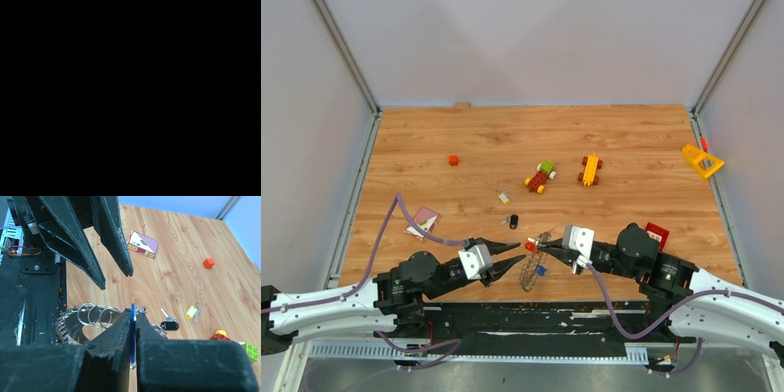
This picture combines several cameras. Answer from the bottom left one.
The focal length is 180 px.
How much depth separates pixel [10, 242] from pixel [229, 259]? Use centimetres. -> about 21.7 cm
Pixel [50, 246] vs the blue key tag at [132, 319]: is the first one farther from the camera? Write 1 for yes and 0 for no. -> 1
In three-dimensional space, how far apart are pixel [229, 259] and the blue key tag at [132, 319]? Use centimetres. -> about 66.5 cm
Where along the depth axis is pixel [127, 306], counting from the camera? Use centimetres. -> about 42.4 cm
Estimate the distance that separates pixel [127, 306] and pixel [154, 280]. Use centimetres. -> about 12.1 cm
